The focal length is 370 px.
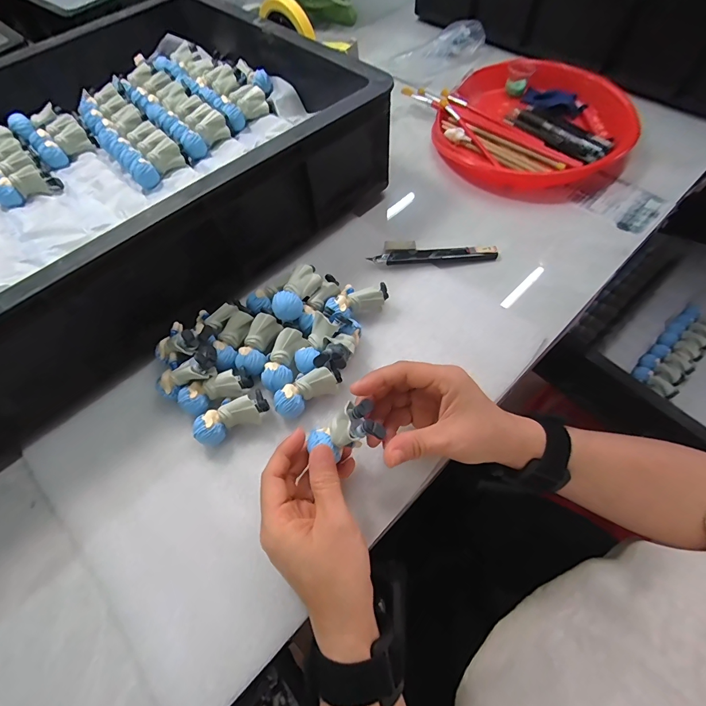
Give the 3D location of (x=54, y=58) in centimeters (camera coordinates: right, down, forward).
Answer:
(-37.4, -36.9, 45.9)

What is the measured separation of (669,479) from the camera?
27.4 centimetres

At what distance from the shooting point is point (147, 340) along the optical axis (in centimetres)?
37.8

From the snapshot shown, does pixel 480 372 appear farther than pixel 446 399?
Yes

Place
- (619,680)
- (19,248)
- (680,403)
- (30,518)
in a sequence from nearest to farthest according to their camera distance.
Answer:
1. (619,680)
2. (30,518)
3. (19,248)
4. (680,403)

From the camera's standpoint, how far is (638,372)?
1.921ft

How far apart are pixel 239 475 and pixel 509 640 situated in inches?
10.10

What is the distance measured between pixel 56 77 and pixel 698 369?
100.7cm

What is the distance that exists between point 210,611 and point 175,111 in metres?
0.513

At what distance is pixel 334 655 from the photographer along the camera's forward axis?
8.46 inches

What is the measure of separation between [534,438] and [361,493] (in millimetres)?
138

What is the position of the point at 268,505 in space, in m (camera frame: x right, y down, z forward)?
(-0.055, 0.100, 0.240)

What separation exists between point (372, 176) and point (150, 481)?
0.395 metres

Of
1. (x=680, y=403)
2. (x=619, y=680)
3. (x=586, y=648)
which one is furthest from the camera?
(x=680, y=403)

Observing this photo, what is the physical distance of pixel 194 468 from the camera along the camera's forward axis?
0.311 metres

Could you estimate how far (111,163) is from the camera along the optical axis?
42.6cm

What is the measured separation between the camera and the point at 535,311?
370 mm

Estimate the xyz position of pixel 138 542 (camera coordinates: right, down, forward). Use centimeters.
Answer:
(-16.8, 14.7, 28.5)

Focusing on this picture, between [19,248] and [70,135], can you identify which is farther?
[70,135]

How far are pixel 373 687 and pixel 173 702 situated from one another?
0.438 feet

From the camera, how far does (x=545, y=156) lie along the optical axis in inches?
18.26

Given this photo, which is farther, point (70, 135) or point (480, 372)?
point (70, 135)

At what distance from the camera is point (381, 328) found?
1.208 feet
